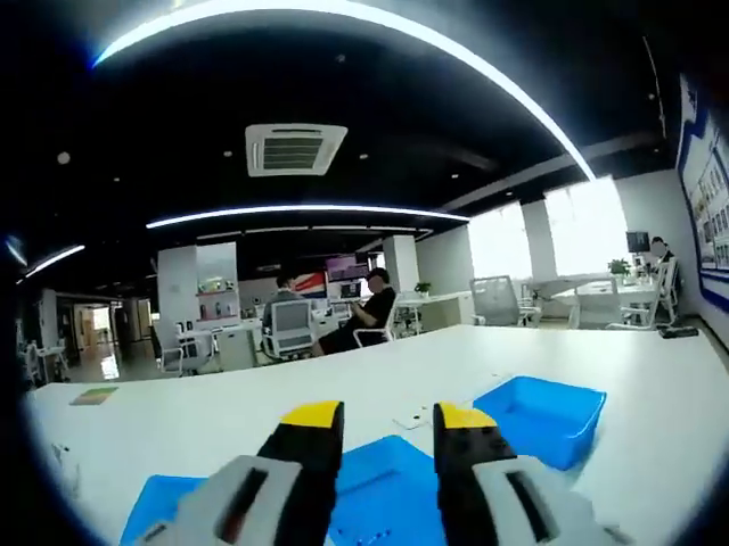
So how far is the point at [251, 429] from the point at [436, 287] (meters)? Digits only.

5.37

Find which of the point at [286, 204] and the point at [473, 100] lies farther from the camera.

point at [286, 204]

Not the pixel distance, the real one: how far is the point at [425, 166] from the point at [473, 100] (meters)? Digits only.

1.30

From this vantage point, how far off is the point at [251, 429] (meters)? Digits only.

0.34

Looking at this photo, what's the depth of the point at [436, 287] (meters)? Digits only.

5.47

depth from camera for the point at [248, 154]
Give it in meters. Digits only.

1.73

